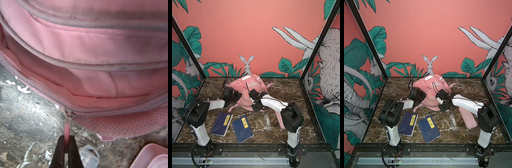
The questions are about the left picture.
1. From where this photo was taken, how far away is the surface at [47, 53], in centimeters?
10.5
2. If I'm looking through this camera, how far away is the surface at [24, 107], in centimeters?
13.5
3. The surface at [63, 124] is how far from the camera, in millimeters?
156
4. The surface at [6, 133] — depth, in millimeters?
136
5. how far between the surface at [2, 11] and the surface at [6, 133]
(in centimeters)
16.8
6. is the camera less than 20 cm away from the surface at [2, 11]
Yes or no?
Yes.
